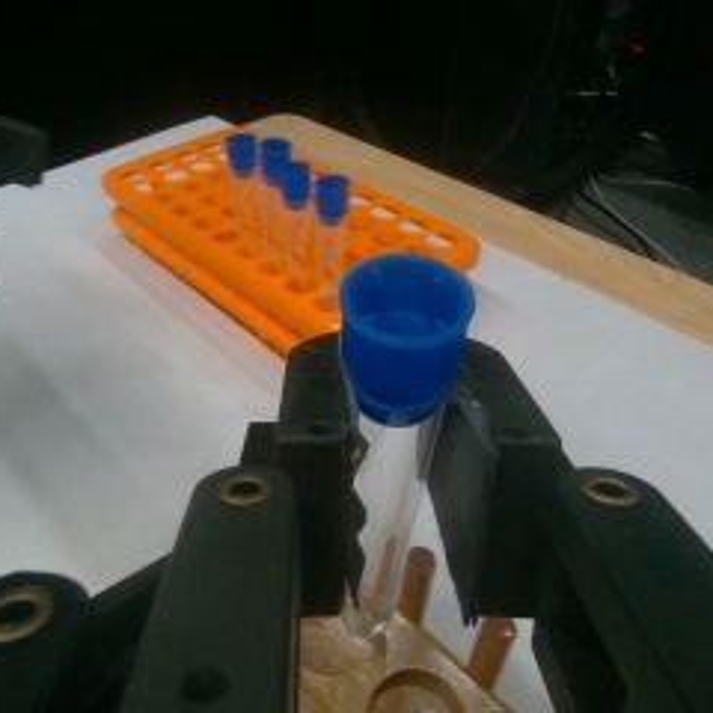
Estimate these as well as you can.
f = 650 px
If the blue-capped test tube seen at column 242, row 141's image x-coordinate (increasing rightward) were mistakenly reported using the blue cap seen at column 408, row 298's, would the value be too small or too large?
A. too large
B. too small
A
Scanning the photo from top to bottom, which of the blue cap seen at column 408, row 298 or the blue-capped test tube would you reach first?
A. the blue-capped test tube
B. the blue cap
A
Suppose a depth-based mist overlay is applied to the picture. Which of the blue cap seen at column 408, row 298 or the blue-capped test tube would be hidden more by the mist?
A. the blue cap
B. the blue-capped test tube
B
First claim: the blue cap seen at column 408, row 298 is nearer the camera than the blue-capped test tube. Second claim: the blue-capped test tube is nearer the camera than the blue cap seen at column 408, row 298. Which is true, the first claim or the second claim?
A. the first claim
B. the second claim
A
In a left-right flipped copy of this picture, which side would the blue-capped test tube be on relative to the blue cap seen at column 408, row 298, left or right?
A. right
B. left
A
